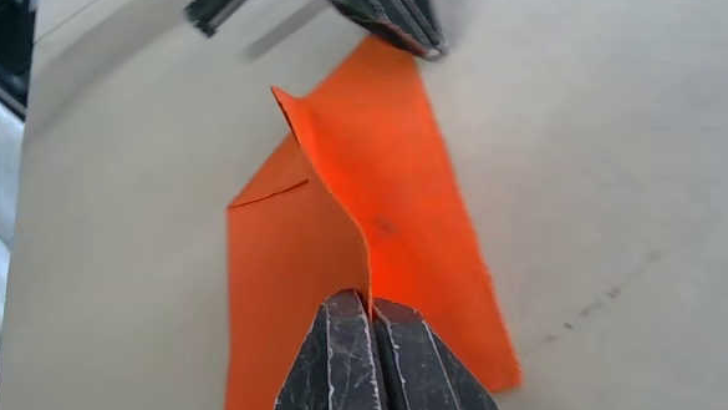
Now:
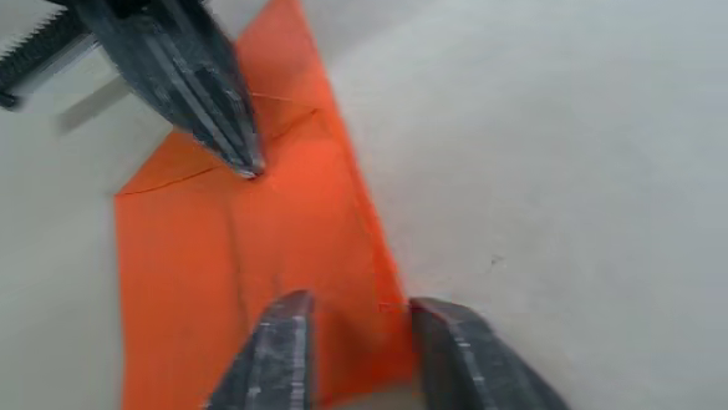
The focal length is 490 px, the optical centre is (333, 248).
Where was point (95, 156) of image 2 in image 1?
[239, 168]
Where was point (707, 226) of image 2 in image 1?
out of view
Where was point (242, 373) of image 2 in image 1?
on the gripper
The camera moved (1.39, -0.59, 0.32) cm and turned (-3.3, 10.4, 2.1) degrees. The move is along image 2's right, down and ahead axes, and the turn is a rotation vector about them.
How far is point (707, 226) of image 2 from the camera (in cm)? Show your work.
Match in image 1: out of view, so can't triangulate
Estimated depth ≈ 10.1 cm
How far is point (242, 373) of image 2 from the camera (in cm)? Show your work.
Match in image 1: it moves with the camera, so can't triangulate
Estimated depth ≈ 7.0 cm
